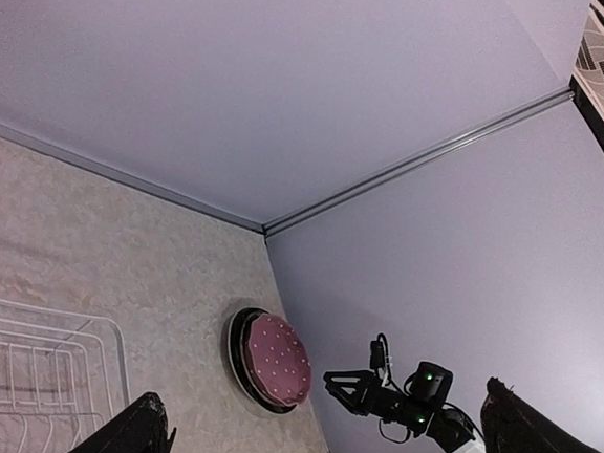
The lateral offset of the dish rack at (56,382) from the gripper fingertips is 30.9 cm left.
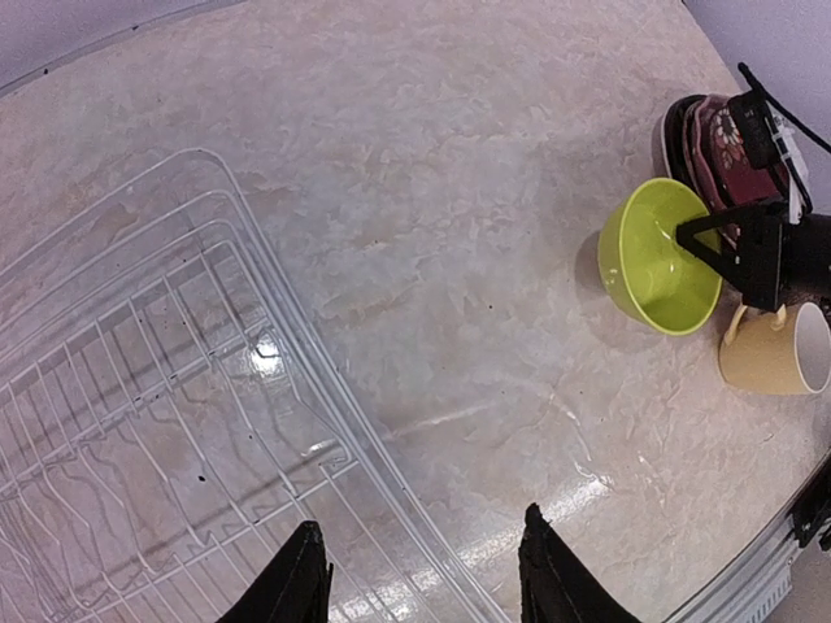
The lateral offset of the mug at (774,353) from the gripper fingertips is 30.7 cm right.
